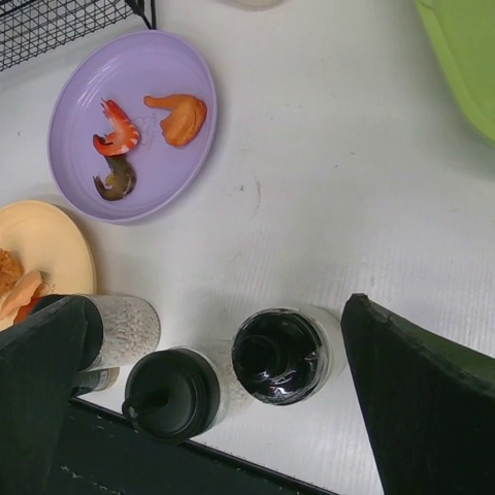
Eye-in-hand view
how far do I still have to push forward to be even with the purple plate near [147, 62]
36.2 cm
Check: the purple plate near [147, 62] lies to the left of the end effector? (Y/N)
Y
